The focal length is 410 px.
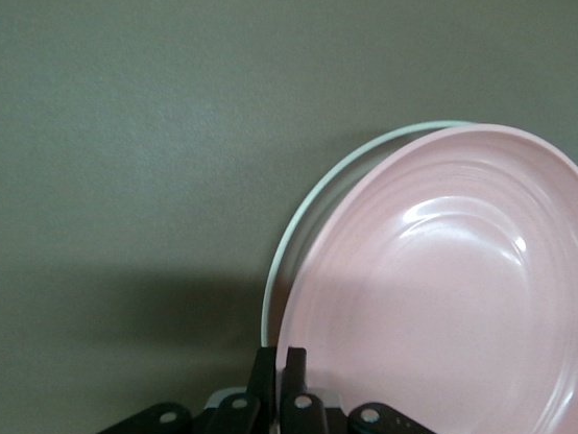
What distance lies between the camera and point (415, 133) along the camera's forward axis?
0.214m

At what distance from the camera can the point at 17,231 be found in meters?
0.183

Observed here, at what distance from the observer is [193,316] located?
197 mm

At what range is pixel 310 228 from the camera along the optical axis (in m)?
0.203

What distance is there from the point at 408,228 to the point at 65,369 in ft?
0.548

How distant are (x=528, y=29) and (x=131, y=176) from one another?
0.785ft

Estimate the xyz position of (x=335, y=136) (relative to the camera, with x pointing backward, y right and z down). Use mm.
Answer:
(-211, 24, -42)

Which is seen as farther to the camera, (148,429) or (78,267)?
(78,267)

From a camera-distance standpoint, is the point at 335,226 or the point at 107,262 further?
the point at 107,262

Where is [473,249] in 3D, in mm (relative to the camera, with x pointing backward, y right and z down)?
(-184, 86, 15)

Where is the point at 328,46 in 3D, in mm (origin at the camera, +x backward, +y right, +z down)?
(-210, 21, -89)

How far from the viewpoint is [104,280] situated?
0.622ft

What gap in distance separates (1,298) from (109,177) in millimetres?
70

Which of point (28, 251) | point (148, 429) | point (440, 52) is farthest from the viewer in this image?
point (440, 52)

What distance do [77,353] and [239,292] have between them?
0.078 meters

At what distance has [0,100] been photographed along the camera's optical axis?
18.1 centimetres

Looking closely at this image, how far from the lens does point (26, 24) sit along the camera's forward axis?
183 millimetres

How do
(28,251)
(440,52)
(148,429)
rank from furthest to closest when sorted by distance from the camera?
1. (440,52)
2. (28,251)
3. (148,429)

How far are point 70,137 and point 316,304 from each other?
134mm

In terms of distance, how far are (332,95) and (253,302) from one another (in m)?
0.114

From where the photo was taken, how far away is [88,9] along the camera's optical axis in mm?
188

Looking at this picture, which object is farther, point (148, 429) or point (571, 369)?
point (571, 369)

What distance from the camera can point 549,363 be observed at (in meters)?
0.195
